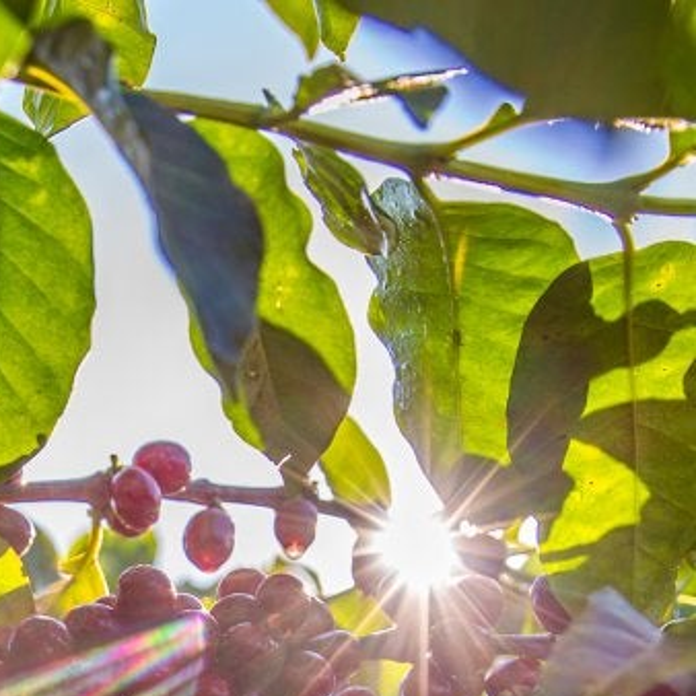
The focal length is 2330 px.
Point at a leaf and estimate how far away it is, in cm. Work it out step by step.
Pixel: (13, 289)
Edges: (5, 466), (13, 120)
Size in pixels = √((13 - 5)² + (466 - 120)²) = 346 px
Physical size ≈ 6.8 cm
Distance from the camera = focal length × physical size / size in pixels = 2330 × 6.8 / 346 = 45.8 cm
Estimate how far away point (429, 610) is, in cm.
46.2
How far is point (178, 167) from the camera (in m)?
0.350
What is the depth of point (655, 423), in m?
0.454
